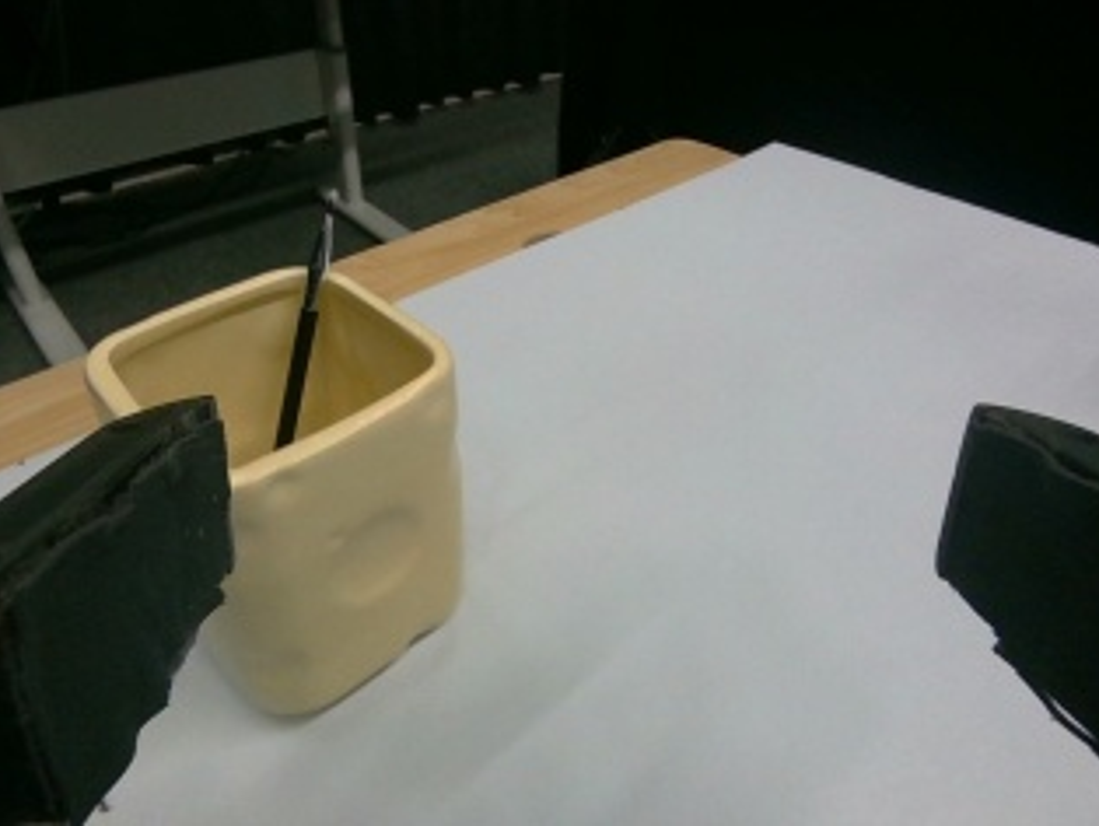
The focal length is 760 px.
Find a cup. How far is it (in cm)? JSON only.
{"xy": [316, 512], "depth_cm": 19.0}
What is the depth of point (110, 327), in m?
1.543
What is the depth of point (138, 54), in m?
1.701
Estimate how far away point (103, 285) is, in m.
1.659
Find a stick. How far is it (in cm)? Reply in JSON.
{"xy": [302, 337], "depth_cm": 24.0}
